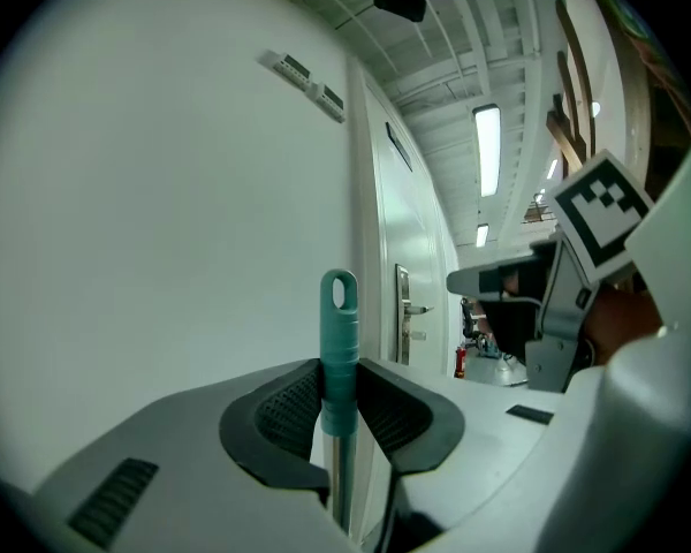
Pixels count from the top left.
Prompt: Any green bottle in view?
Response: no

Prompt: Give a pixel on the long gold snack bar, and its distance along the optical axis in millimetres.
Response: I can't spot any long gold snack bar.

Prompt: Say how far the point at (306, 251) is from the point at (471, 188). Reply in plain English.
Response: The real-world distance between the point at (306, 251) and the point at (471, 188) is approximately 3092 millimeters.

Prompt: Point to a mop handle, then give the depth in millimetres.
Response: (338, 330), 92 millimeters

